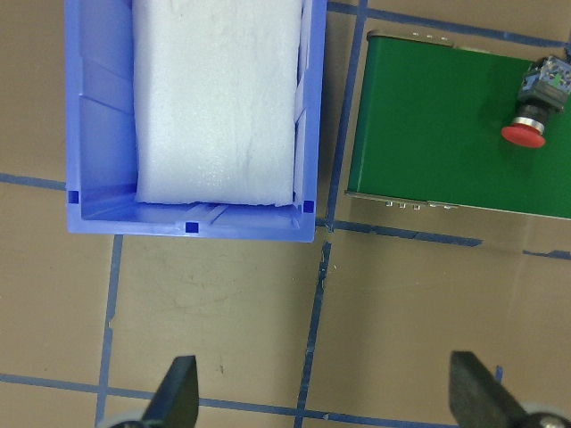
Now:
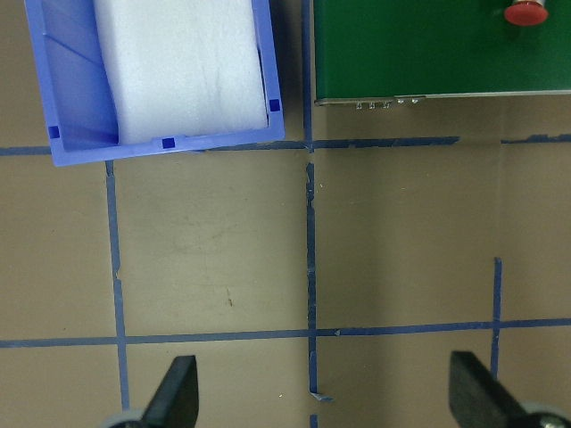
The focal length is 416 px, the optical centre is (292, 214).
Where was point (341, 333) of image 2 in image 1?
[329, 418]
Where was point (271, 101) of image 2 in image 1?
[306, 202]
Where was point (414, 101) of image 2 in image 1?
[446, 207]
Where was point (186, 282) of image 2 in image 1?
[179, 341]
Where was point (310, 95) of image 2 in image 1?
[339, 175]
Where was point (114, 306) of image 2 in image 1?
[101, 354]
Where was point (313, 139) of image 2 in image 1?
[335, 219]
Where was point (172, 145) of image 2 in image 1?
[195, 230]
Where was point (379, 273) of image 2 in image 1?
[378, 363]
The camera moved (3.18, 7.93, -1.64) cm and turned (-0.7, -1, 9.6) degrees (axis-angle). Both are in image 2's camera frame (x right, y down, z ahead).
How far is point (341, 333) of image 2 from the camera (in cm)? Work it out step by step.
Same point in image 1: (329, 418)
Lens distortion: small
With the camera's turn undone = (329, 418) rotated by (0.7, 1, -9.6) degrees = (369, 403)
Shift in y = 403 - 333 = 70 px
Pixels from centre = 403 - 214 = 189 px
Depth = (focal length · move down - pixels from centre · move ahead) / shift = (416 · 7.93 - 189 · (-1.64)) / 70 = (3298.88 - (-309.96)) / 70 = 3608.84 / 70 = 51.6 cm
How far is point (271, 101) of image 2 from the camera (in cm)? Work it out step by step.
Same point in image 1: (306, 202)
Lens distortion: small
With the camera's turn undone = (306, 202) rotated by (0.7, 1, -9.6) degrees = (311, 194)
Shift in y = 194 - 101 = 93 px
Pixels from centre = 194 - 214 = -20 px
Depth = (focal length · move down - pixels from centre · move ahead) / shift = (416 · 7.93 - (-20) · (-1.64)) / 93 = (3298.88 - 32.8) / 93 = 3266.08 / 93 = 35.1 cm
